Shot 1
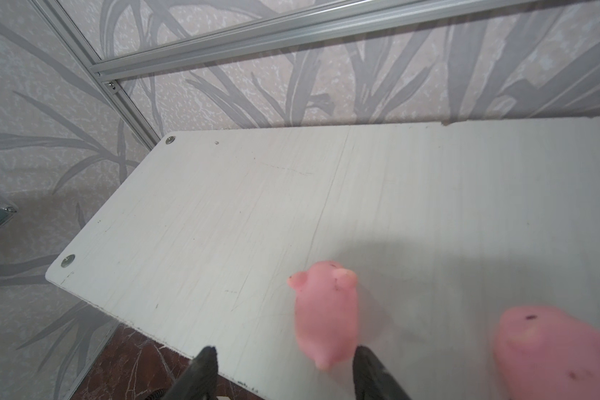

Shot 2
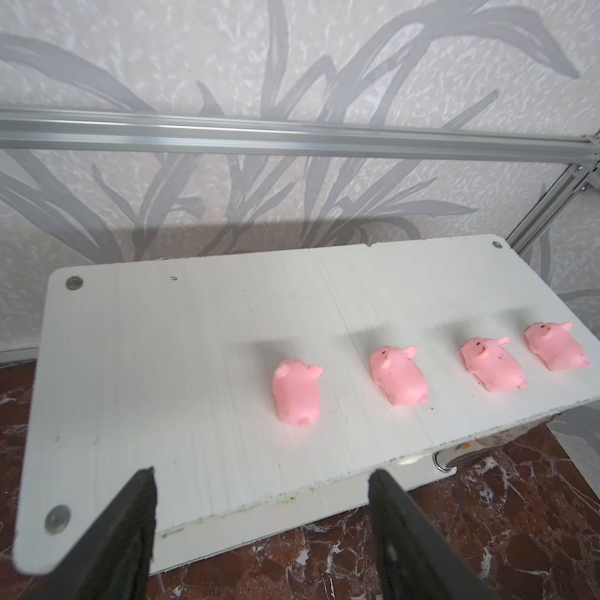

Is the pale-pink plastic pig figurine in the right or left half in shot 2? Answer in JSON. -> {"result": "right"}
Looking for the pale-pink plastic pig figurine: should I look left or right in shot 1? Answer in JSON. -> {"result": "right"}
